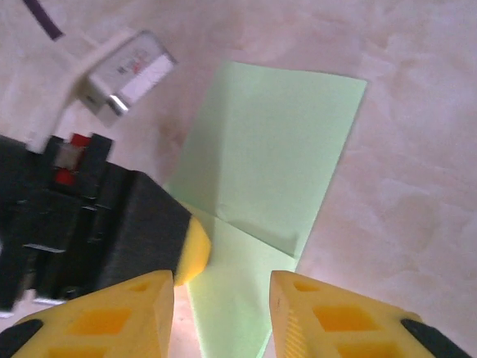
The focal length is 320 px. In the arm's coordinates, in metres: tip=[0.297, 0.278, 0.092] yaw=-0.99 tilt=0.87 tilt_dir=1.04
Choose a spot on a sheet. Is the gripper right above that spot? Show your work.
Sheet: pixel (277, 145)
Going straight down, the gripper lands at: (296, 277)
Gap right in the image: about -0.006 m
Gap up in the image: about 0.073 m
Image right, in the arm's axes = (cos(yaw), sin(yaw)) = (cos(-0.99), sin(-0.99)) = (0.549, -0.836)
Image up, in the arm's axes = (-sin(yaw), cos(yaw)) = (0.836, 0.549)
Move = gap right * image right + gap up * image up = -0.006 * (0.549, -0.836) + 0.073 * (0.836, 0.549) = (0.058, 0.045) m
New position = tip + move = (0.297, 0.278) + (0.058, 0.045) = (0.355, 0.323) m
Length of the move = sqrt(0.058^2 + 0.045^2) = 0.073 m
Lined up (within 0.02 m)? 0.073 >= 0.02, so no
